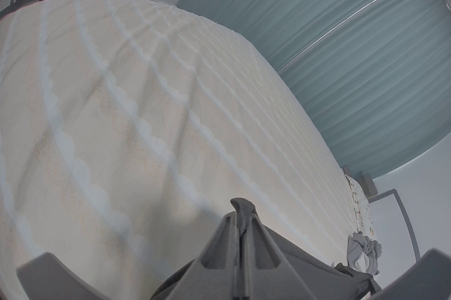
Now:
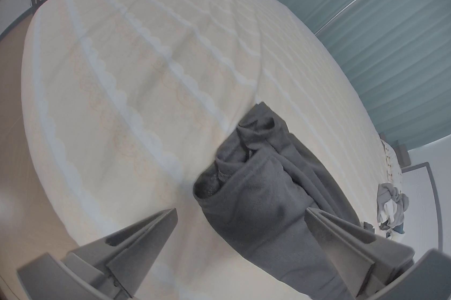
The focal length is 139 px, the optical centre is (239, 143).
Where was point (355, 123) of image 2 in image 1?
[321, 180]
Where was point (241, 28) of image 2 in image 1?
[159, 88]
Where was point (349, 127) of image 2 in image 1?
[315, 195]
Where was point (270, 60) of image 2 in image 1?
[197, 150]
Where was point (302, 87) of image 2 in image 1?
[252, 180]
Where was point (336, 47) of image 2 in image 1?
[299, 86]
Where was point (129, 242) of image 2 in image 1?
on the gripper
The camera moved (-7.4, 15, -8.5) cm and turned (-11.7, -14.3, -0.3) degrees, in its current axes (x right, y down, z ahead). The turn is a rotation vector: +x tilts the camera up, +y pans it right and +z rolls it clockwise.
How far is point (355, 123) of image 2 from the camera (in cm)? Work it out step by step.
In image 1: (321, 180)
Lens distortion: too large to triangulate
Depth ≈ 51.0 cm
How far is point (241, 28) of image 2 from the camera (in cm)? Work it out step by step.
In image 1: (159, 88)
Lens distortion: too large to triangulate
Depth ≈ 26.3 cm
